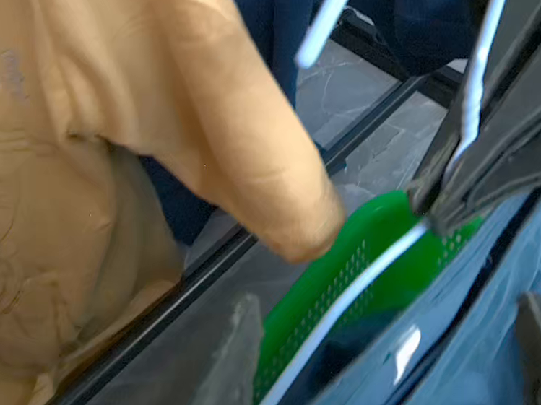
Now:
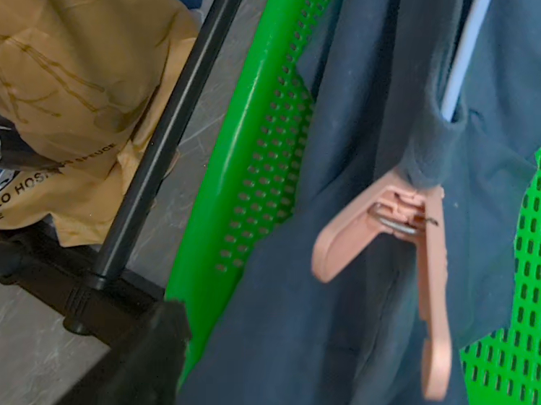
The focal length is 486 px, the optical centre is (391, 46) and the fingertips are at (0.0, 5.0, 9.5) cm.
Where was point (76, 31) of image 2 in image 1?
[100, 284]
